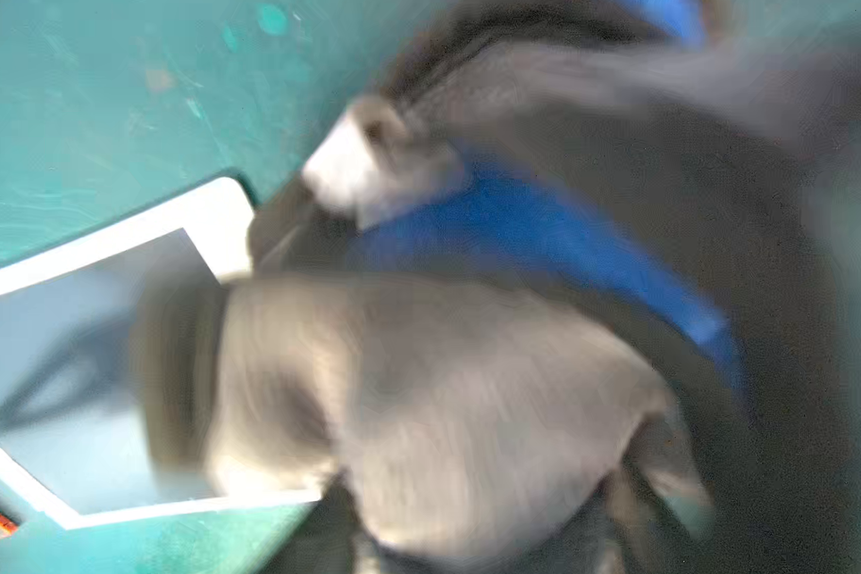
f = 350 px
Question for the scene: gripper goes 10 centimetres ahead in its facing direction — is the tablet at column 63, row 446 still beyond it? (Y/N)
N
Looking at the image, does the tablet sit to the right of the end effector? (Y/N)
N
